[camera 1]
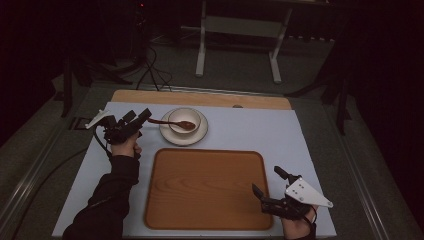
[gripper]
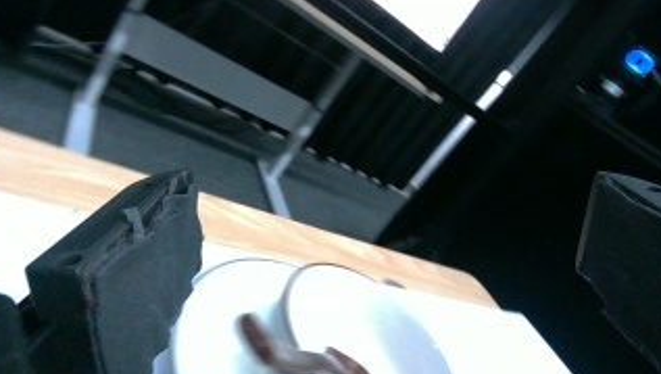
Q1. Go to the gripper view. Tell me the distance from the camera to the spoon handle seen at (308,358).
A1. It's about 0.7 ft away.

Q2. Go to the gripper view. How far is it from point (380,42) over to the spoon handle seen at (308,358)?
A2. About 3.5 ft apart.

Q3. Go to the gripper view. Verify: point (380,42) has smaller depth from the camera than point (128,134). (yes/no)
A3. Yes

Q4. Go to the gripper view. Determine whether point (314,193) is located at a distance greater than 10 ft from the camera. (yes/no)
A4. No

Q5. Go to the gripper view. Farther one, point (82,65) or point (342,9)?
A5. Probably point (82,65).

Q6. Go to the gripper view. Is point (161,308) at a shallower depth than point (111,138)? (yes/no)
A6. Yes

